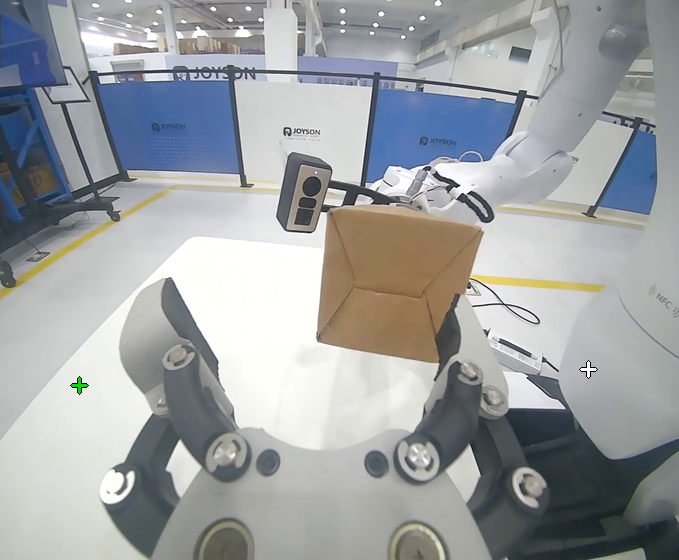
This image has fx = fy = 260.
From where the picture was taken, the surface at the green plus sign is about 34 centimetres away.
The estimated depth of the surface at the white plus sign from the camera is 31 centimetres.
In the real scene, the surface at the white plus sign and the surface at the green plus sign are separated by 70 centimetres, point to point.
